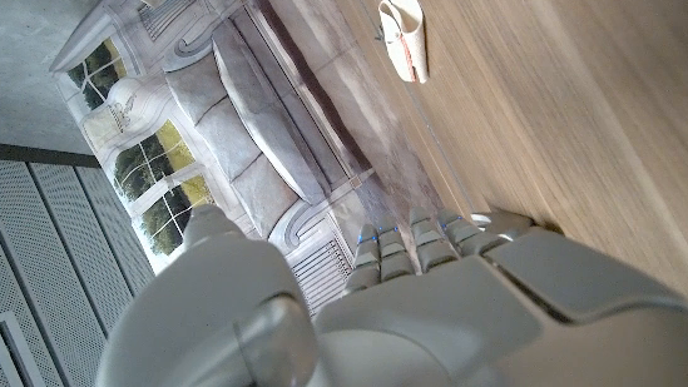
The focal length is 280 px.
For this photo, is pixel x=45, y=28 or pixel x=88, y=234 closer to the camera?
pixel x=45, y=28
Tell me how far it is between pixel x=88, y=234 and pixel x=461, y=203. Use cm. Just the number.
178.5
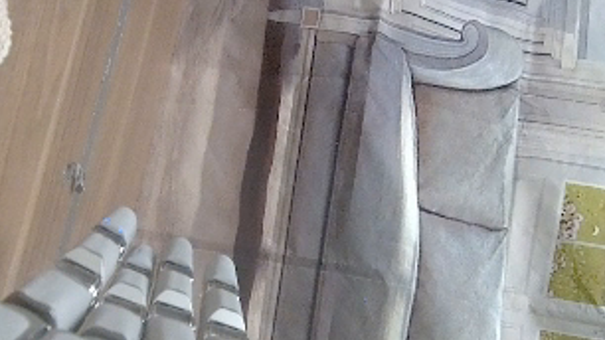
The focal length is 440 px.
Tell me how far it is between pixel x=386, y=250 and pixel x=501, y=161. Use cm. Just the number.
22.3
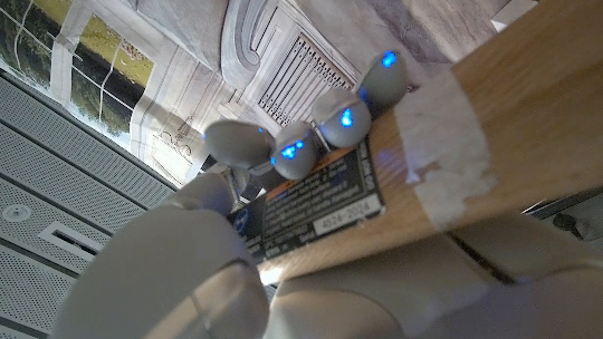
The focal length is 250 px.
Tell me how far it is between pixel x=66, y=106 and pixel x=36, y=172. Use cm. Just the number.
79.4
